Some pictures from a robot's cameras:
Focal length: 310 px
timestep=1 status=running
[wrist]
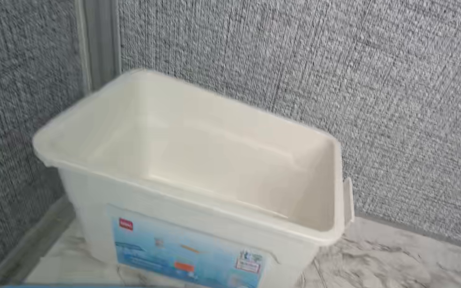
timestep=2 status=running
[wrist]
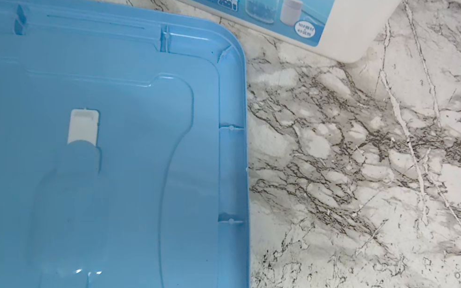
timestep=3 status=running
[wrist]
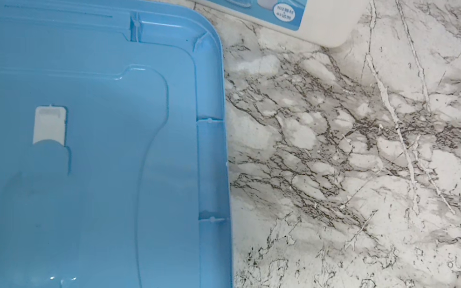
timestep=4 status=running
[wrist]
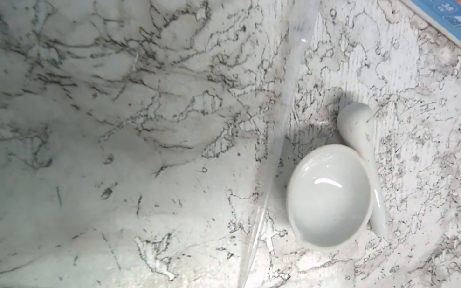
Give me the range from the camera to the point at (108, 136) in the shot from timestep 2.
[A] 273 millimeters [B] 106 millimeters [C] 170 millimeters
A
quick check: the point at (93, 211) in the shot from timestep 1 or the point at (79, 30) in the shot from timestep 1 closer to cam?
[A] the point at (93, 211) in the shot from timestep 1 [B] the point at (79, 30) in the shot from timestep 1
A
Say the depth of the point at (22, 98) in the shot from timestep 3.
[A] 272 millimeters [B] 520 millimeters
A
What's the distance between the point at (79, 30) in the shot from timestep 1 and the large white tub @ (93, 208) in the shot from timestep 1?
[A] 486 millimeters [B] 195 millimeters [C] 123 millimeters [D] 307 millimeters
D
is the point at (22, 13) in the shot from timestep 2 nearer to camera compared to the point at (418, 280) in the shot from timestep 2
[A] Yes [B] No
B
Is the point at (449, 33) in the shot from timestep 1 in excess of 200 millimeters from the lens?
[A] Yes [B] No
A
